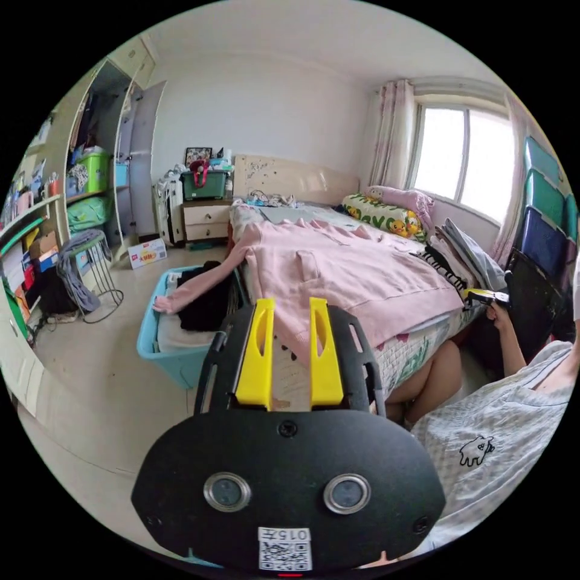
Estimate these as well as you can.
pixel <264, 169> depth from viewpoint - 10.3 ft
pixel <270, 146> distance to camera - 9.5 ft
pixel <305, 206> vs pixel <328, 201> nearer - Pixel <305, 206>
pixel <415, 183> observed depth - 9.1 ft
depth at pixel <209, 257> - 8.3 ft
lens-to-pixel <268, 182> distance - 10.8 ft
